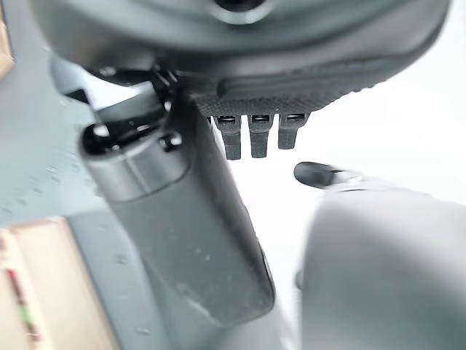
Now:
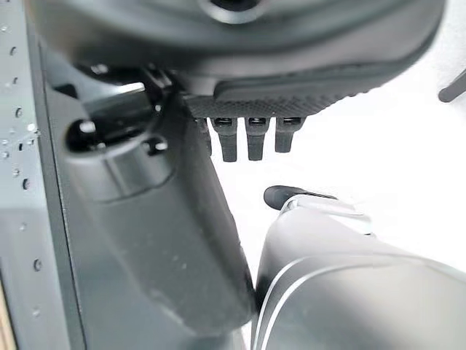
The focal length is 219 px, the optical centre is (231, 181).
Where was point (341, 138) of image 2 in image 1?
[366, 109]
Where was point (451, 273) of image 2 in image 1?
out of view
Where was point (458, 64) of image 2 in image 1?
out of view
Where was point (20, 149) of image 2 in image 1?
hidden
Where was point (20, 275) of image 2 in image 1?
[108, 270]
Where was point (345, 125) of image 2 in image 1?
[370, 95]
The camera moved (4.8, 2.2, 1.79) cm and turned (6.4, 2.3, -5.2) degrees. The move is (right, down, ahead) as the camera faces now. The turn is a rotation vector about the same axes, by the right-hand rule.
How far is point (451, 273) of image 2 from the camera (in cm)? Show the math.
Same point in image 1: out of view, so can't triangulate
Estimated depth ≈ 8.4 cm
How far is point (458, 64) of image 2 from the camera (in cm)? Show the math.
Same point in image 1: out of view, so can't triangulate
Estimated depth ≈ 53.8 cm
